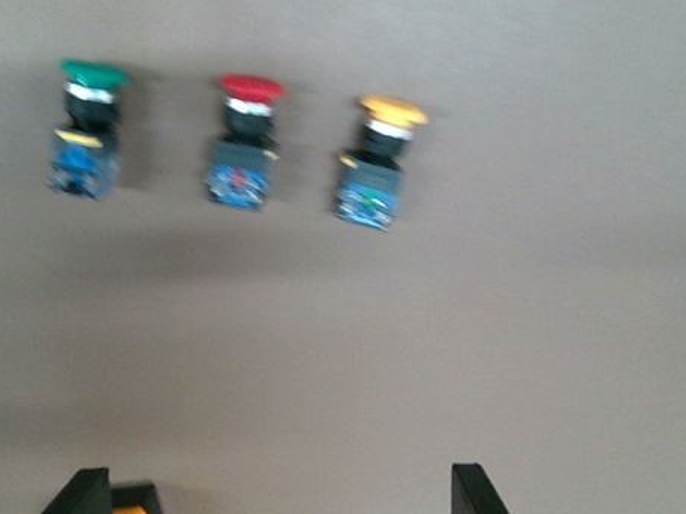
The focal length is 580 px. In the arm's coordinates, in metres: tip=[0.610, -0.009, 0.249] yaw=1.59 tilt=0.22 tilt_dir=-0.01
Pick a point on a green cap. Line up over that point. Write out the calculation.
Green cap: at (95, 75)
Going straight down, the gripper lands at: (301, 230)
Gap right in the picture: about -0.116 m
Gap up in the picture: about 0.104 m
Picture right, in the arm's axes = (cos(yaw), sin(yaw)) = (cos(1.59), sin(1.59)) = (-0.019, 1.000)
Picture up, in the arm's axes = (-sin(yaw), cos(yaw)) = (-1.000, -0.019)
Move = gap right * picture right + gap up * picture up = -0.116 * (-0.019, 1.000) + 0.104 * (-1.000, -0.019) = (-0.102, -0.118) m
Target = tip + move = (0.610, -0.009) + (-0.102, -0.118) = (0.508, -0.127) m
Length of the move = sqrt((-0.102)^2 + (-0.118)^2) = 0.156 m
Lined up before moving (within 0.02 m)? 0.156 >= 0.02, so no
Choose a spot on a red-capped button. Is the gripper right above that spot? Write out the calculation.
Red-capped button: at (250, 89)
Going straight down, the gripper lands at: (301, 230)
Gap right in the picture: about -0.026 m
Gap up in the picture: about 0.096 m
Picture right, in the arm's axes = (cos(yaw), sin(yaw)) = (cos(1.59), sin(1.59)) = (-0.019, 1.000)
Picture up, in the arm's axes = (-sin(yaw), cos(yaw)) = (-1.000, -0.019)
Move = gap right * picture right + gap up * picture up = -0.026 * (-0.019, 1.000) + 0.096 * (-1.000, -0.019) = (-0.096, -0.028) m
Target = tip + move = (0.610, -0.009) + (-0.096, -0.028) = (0.514, -0.037) m
Length of the move = sqrt((-0.096)^2 + (-0.028)^2) = 0.100 m
Lined up (within 0.02 m)? 0.100 >= 0.02, so no
